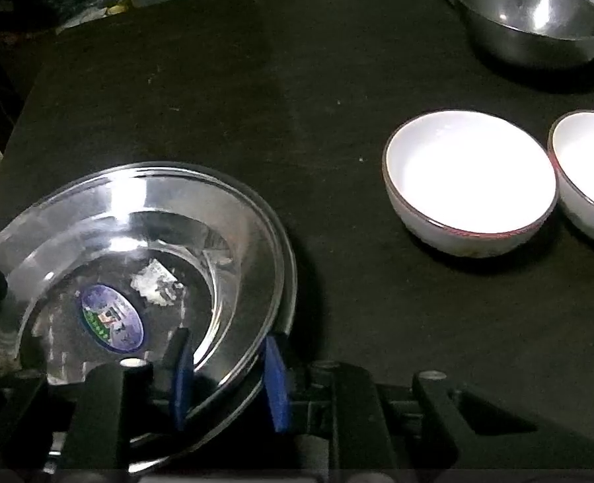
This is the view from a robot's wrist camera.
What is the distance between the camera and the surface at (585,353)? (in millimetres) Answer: Estimated at 195 millimetres.
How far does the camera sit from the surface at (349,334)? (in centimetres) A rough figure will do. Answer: 22 centimetres or so.
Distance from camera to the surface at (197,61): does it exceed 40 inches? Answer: no
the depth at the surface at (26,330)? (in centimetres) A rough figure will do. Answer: Depth: 19 centimetres.
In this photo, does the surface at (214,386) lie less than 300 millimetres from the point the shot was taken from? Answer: yes
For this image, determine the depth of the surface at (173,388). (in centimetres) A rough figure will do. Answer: Close to 10 centimetres.
